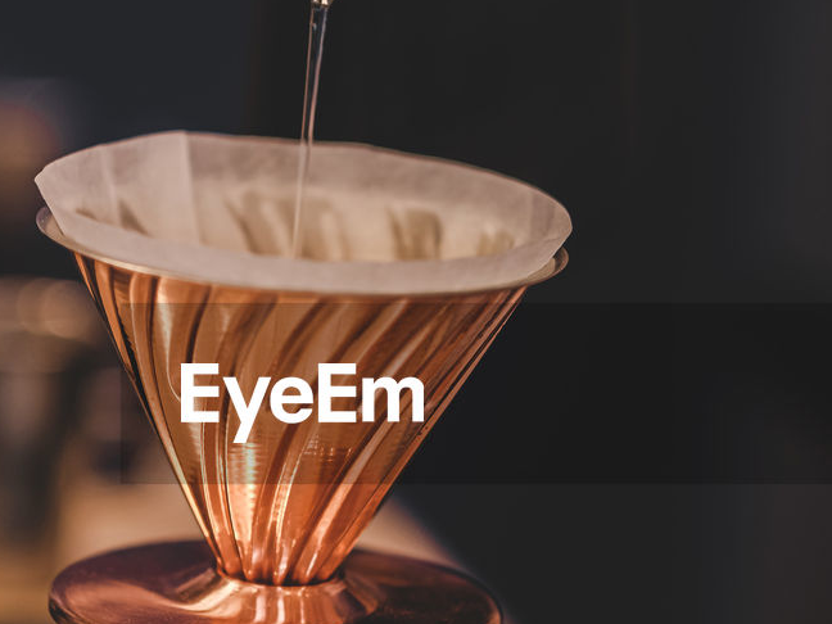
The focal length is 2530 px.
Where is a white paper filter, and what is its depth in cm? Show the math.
Location: (339, 224)
Edge pixels: (43, 194), (566, 234)
Span in pixels = √((566 − 43)² + (234 − 194)²) = 525 px
Actual span ≈ 11.9 cm
Distance = focal length × actual span / span in pixels = 2530 × 11.9 / 525 = 57.3 cm
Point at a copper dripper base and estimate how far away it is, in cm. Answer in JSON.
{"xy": [276, 620], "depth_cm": 54.9}
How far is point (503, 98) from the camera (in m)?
0.748
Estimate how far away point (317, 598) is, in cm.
56.2
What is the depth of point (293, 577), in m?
0.561
